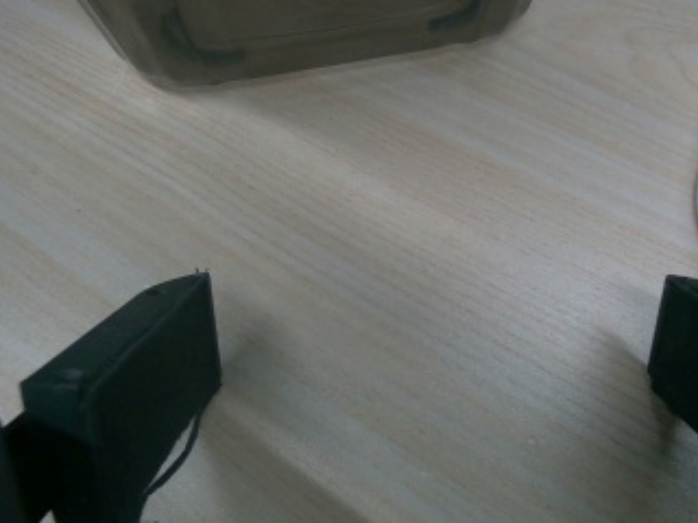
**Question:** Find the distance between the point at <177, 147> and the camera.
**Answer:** 13.0 centimetres.

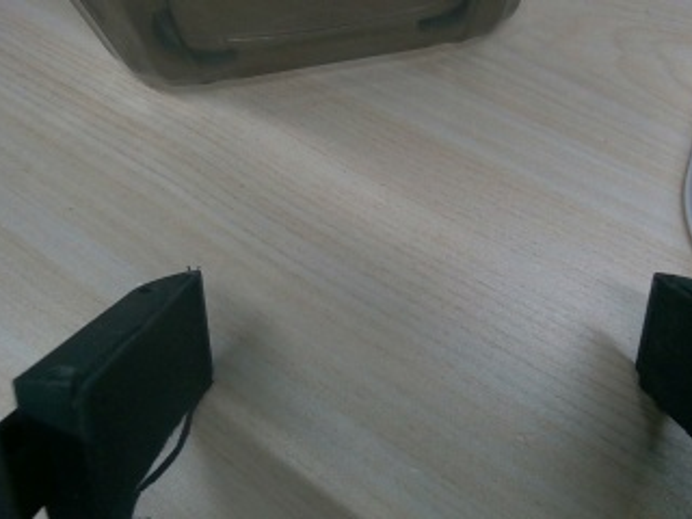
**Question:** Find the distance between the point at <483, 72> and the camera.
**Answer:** 13.5 centimetres.

